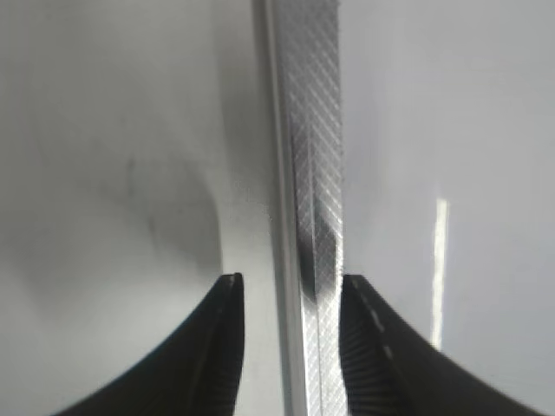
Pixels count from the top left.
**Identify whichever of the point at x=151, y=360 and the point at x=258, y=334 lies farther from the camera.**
The point at x=258, y=334

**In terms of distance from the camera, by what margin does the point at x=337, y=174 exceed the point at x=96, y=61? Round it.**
Approx. 2 cm

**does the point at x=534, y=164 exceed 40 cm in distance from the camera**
No

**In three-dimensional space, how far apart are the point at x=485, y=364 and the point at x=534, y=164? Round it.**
Approx. 9 cm

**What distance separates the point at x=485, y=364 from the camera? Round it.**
Approx. 19 cm

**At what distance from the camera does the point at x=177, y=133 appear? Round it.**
Approx. 13 cm

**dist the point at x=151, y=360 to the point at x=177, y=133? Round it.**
Approx. 7 cm

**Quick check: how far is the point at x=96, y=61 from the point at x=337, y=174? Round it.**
Approx. 8 cm

